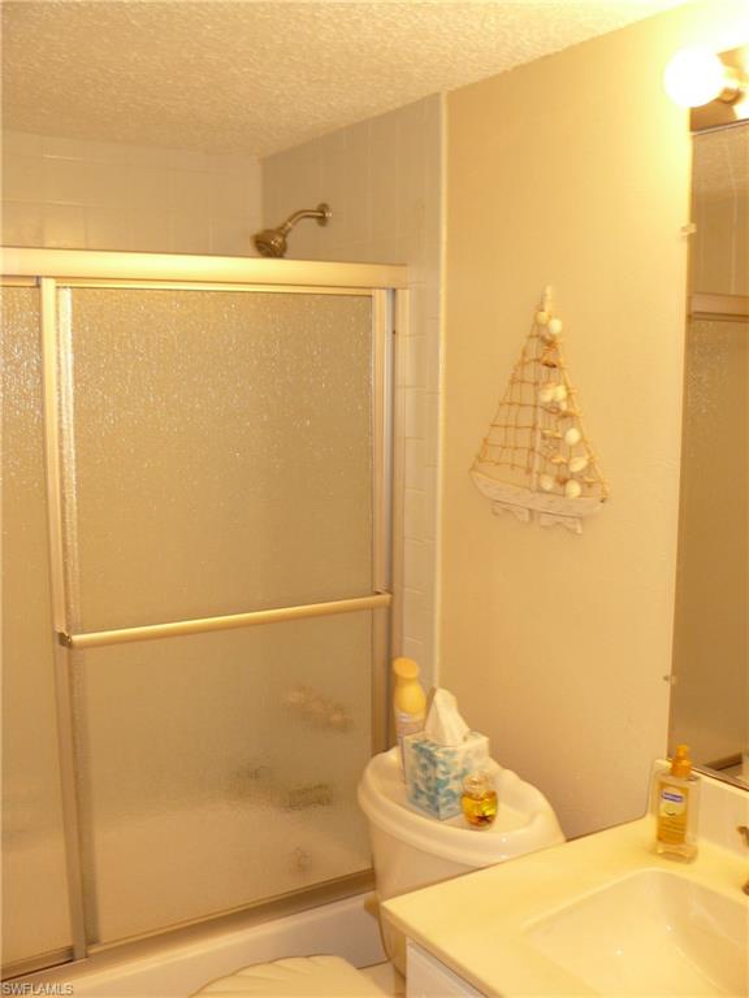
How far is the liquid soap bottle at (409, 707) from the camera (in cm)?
202.8
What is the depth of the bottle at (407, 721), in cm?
202.8
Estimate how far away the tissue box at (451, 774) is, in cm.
194.9
